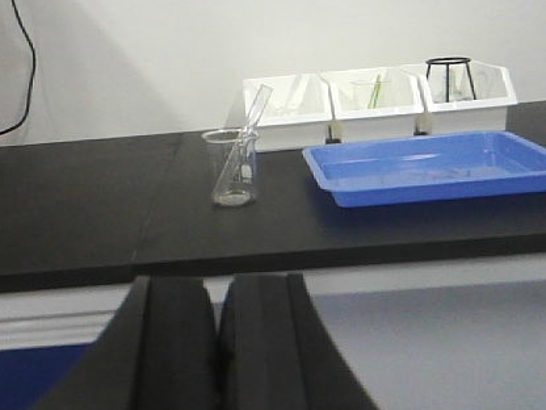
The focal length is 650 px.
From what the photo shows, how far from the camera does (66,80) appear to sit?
1371mm

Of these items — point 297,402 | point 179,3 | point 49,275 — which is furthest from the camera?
point 179,3

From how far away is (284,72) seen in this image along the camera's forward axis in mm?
1387

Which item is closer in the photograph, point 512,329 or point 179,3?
point 512,329

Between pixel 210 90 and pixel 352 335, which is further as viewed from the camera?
pixel 210 90

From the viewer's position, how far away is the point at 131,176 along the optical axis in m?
1.071

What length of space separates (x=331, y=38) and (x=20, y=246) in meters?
0.830

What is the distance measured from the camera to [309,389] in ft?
0.285

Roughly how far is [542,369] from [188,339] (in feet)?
4.016

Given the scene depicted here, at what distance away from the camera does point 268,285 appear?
0.110m

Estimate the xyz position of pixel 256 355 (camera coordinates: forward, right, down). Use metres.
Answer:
(0.093, -0.002, 0.021)

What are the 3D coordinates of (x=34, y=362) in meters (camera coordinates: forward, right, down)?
(0.767, -0.284, 0.187)

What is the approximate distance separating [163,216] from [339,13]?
2.320 feet

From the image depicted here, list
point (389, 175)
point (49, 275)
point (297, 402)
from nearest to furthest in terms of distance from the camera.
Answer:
point (297, 402), point (49, 275), point (389, 175)

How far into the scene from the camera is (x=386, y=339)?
116.7 centimetres

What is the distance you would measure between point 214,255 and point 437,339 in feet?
1.940

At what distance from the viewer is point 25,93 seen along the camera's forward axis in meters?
1.372

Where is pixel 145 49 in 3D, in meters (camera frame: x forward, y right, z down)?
(1.360, -0.276, -0.336)

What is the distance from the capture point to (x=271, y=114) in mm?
1310

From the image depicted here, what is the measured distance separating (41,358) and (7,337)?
0.047 m

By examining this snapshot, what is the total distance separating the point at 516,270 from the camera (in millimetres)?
746

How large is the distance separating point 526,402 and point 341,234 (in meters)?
0.657

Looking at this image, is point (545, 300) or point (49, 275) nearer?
point (49, 275)
